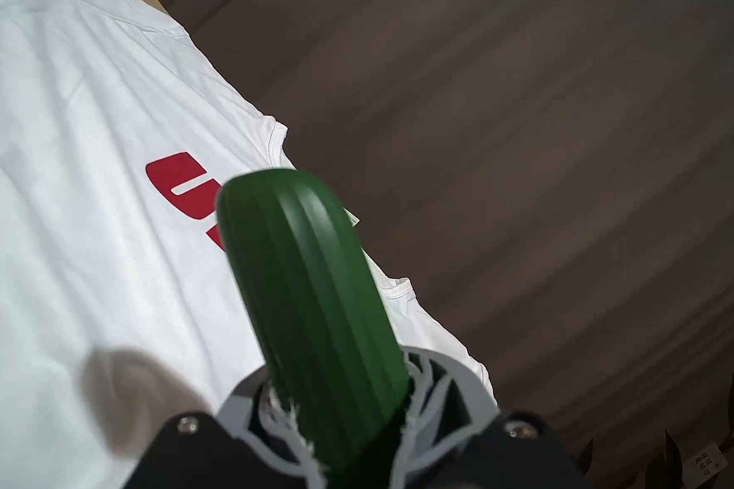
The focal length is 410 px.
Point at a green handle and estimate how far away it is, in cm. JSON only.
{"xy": [311, 298], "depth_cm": 8.6}
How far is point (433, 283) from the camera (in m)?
1.086
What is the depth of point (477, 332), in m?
1.101
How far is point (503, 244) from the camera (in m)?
1.042
